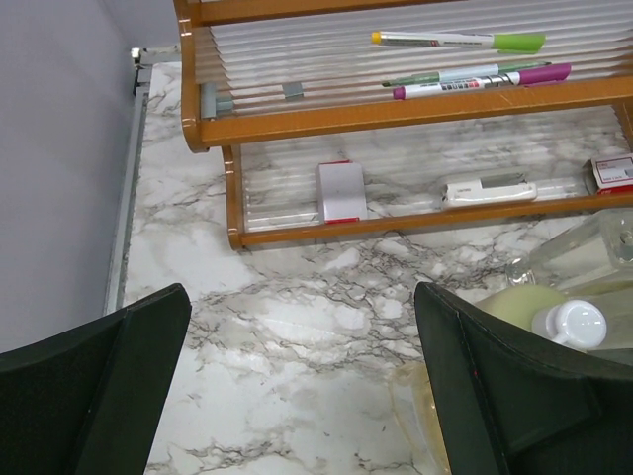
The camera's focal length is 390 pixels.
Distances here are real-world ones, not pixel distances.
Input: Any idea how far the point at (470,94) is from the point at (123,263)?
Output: 39.8 centimetres
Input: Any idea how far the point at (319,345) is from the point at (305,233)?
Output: 11.9 centimetres
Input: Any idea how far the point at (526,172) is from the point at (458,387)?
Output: 42.6 centimetres
